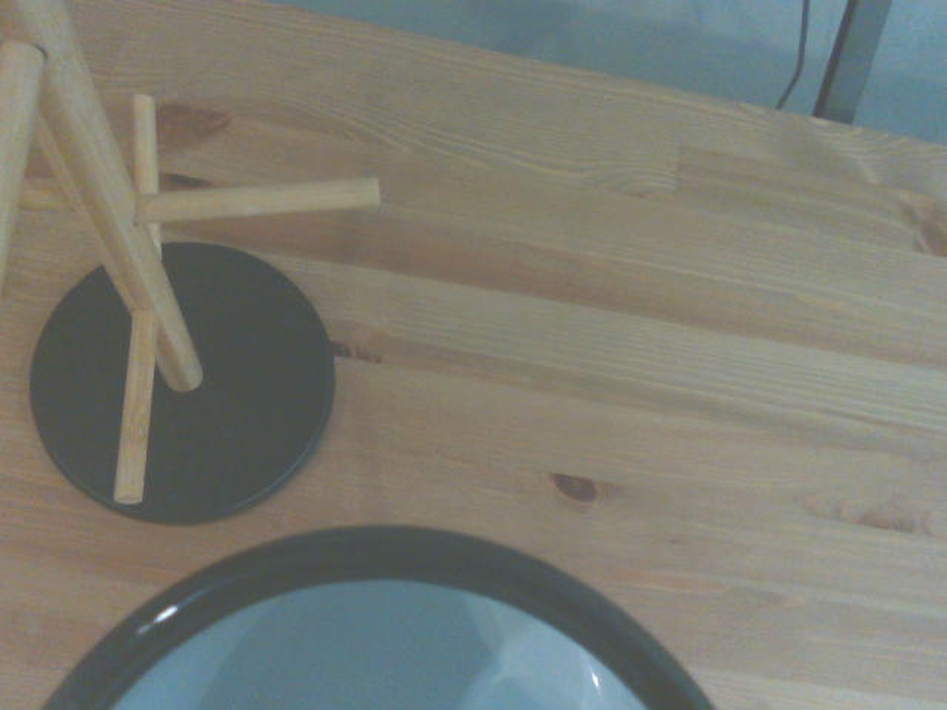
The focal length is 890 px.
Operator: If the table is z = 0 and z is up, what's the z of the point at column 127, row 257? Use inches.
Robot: It's 7.5 inches up.
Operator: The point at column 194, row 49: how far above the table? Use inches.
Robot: It's 0.0 inches up.
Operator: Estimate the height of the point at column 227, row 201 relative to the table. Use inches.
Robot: It's 8.5 inches up.
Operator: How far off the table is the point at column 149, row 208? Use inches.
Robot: It's 8.4 inches up.
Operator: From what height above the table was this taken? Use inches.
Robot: The camera is at 19.4 inches.
